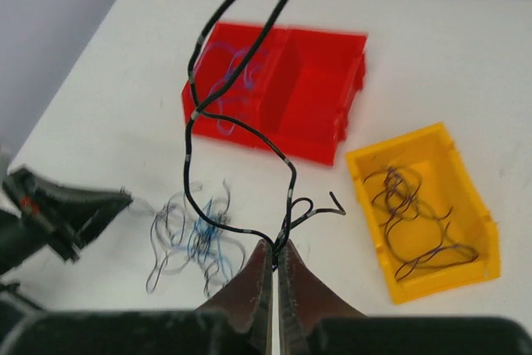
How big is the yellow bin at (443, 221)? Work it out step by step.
Actual span: about 18.0 cm
Edge pixels: (401, 136), (452, 287)
Span in the image = sqrt((452 - 401)^2 + (287 - 136)^2) = 159 px
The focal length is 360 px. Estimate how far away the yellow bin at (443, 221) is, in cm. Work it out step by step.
Depth = focal length * actual span / span in the image = 360 * 18.0 / 159 = 40.8 cm
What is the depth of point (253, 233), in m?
0.51
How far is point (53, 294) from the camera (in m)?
0.57
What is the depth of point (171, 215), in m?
0.56
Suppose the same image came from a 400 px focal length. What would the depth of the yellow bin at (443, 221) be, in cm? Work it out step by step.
Depth = focal length * actual span / span in the image = 400 * 18.0 / 159 = 45.3 cm
